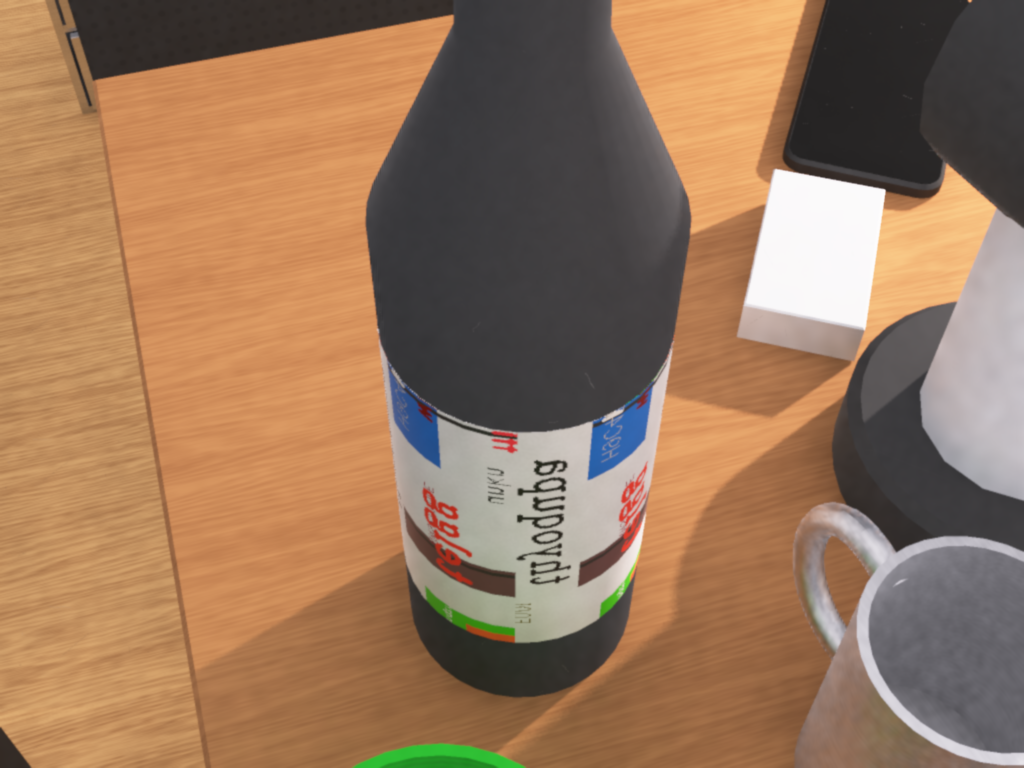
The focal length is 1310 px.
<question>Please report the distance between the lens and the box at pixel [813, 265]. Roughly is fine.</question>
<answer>20 inches</answer>
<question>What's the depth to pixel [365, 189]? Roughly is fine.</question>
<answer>23 inches</answer>
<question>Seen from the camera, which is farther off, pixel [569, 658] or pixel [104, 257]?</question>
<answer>pixel [104, 257]</answer>
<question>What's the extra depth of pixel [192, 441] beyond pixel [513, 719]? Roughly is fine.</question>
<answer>3 inches</answer>
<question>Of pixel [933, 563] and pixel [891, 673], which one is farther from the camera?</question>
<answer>pixel [891, 673]</answer>
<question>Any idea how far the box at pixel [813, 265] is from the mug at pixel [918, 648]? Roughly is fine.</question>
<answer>7 inches</answer>
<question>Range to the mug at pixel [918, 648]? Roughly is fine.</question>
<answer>16 inches</answer>
